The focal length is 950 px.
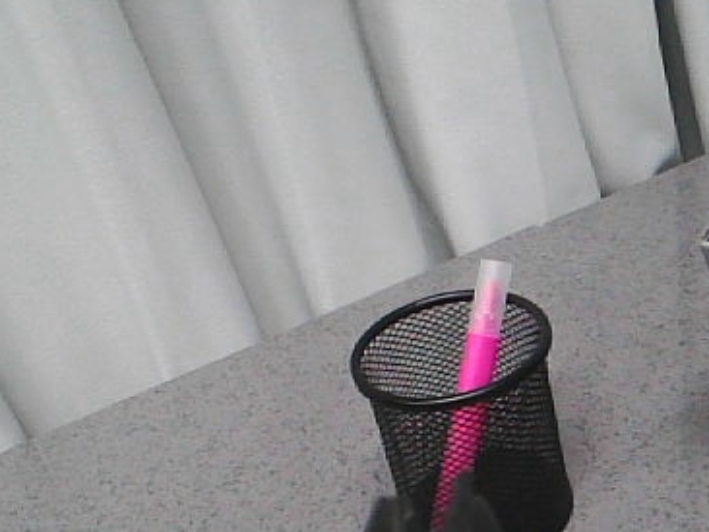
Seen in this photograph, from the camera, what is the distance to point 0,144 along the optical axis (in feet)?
1.860

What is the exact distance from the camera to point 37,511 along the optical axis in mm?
535

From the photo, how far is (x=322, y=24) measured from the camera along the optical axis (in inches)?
23.60

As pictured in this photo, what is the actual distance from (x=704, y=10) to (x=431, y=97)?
0.775 feet

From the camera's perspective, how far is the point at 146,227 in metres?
0.579

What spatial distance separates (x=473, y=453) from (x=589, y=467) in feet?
0.333

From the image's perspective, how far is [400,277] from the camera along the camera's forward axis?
68.0cm

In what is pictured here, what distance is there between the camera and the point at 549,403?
1.324 ft

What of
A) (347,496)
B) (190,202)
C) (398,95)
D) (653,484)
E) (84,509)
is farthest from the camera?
(398,95)

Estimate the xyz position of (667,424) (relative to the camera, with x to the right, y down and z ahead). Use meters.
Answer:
(0.158, 0.080, 0.471)

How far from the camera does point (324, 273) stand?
64.9 cm

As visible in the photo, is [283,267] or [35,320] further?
[283,267]

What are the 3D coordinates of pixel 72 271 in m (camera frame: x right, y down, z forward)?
(-0.170, 0.004, 0.598)

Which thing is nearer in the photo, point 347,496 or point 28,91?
point 347,496

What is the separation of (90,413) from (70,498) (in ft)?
0.329

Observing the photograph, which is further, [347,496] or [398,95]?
[398,95]

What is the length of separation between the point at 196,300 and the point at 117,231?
2.81 inches

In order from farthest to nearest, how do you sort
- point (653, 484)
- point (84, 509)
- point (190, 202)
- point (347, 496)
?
point (190, 202)
point (84, 509)
point (347, 496)
point (653, 484)

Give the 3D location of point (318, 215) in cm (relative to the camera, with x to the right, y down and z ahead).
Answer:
(-2.3, -3.3, 63.2)

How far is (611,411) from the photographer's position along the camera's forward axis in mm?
491

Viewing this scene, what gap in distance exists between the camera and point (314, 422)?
0.547m

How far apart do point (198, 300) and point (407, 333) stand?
209mm

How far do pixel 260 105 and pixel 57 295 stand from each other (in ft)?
0.561
